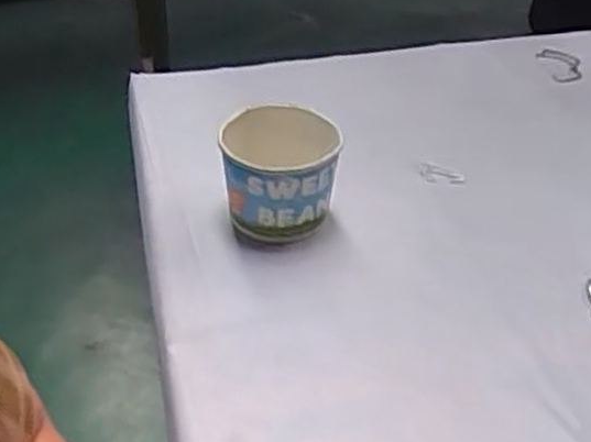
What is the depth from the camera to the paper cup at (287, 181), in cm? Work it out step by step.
Edges: (279, 103), (279, 243)
Actual size across the view: about 11.2 cm
Size in pixels = 243 - 103 = 140 px
Focal length: about 810 px
Depth = focal length * actual size / size in pixels = 810 * 11.2 / 140 = 64.8 cm
